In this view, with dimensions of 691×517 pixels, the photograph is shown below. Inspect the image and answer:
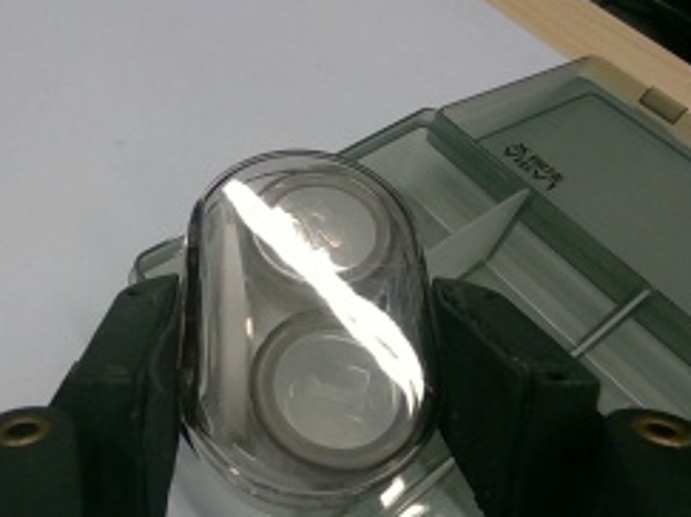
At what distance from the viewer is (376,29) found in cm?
33.4

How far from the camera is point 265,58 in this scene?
0.303 meters

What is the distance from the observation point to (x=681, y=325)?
0.669 feet

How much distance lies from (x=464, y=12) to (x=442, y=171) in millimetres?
153

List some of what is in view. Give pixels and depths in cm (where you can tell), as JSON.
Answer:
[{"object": "box", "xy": [649, 205], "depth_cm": 28.3}, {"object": "clear oval case", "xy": [308, 333]}]

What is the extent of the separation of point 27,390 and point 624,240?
0.234 m

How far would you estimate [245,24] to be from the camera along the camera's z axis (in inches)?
12.46

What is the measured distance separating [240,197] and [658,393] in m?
0.194

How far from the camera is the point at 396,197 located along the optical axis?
0.093m

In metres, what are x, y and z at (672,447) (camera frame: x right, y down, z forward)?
(0.033, 0.020, 0.068)

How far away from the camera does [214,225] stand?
88 mm

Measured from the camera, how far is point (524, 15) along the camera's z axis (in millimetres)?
379

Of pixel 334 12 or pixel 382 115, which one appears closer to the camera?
pixel 382 115

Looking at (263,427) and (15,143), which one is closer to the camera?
(263,427)

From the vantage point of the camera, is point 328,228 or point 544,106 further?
point 544,106

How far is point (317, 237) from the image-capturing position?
0.087 m

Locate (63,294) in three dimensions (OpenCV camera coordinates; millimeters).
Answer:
(-99, 12, 206)

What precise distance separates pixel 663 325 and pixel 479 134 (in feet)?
0.340
